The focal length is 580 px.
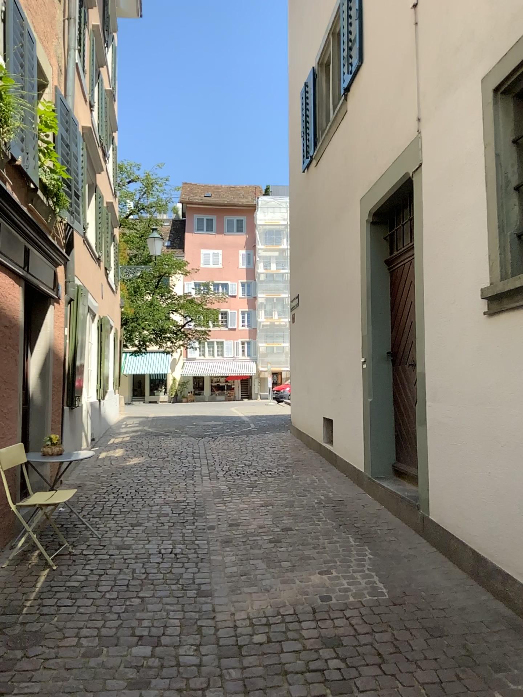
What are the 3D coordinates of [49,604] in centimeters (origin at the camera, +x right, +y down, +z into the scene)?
(-124, 150, 338)

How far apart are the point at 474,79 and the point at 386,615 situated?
10.8 feet

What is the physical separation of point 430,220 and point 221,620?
126 inches

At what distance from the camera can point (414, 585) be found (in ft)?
12.0

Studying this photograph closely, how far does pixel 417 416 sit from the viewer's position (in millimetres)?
4680

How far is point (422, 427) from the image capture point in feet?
15.2

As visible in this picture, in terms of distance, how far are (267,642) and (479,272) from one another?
2468 mm

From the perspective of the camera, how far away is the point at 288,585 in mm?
3686

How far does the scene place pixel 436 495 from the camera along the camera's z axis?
4.43 m

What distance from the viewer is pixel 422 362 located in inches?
181

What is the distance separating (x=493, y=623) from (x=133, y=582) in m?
2.16

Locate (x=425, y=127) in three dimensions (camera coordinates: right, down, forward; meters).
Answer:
(1.27, -1.71, 4.56)

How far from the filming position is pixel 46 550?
4.30m

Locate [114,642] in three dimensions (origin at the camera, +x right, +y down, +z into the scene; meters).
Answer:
(-0.75, 1.51, 2.95)

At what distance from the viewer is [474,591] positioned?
3557mm

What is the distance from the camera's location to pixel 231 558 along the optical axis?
13.7 feet
